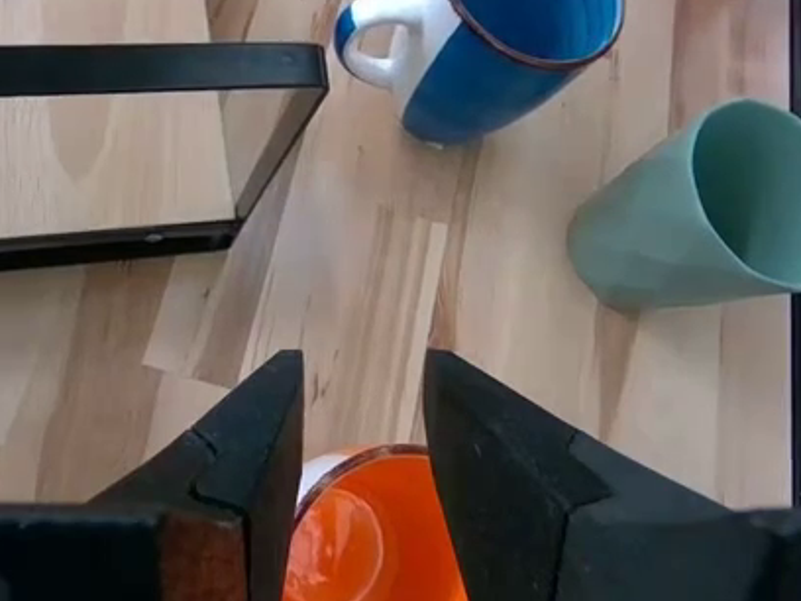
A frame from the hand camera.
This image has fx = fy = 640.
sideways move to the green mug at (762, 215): 21.6 cm right
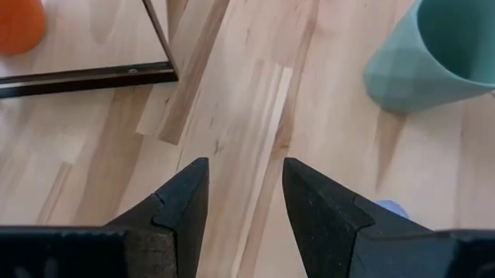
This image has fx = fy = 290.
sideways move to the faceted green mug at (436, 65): 13.8 cm right
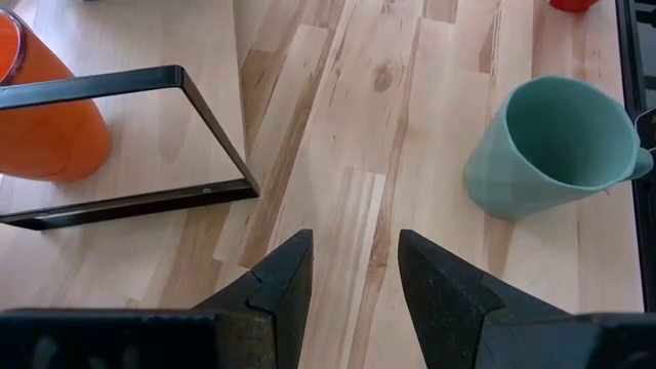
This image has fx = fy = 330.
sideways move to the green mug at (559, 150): 18.2 cm right
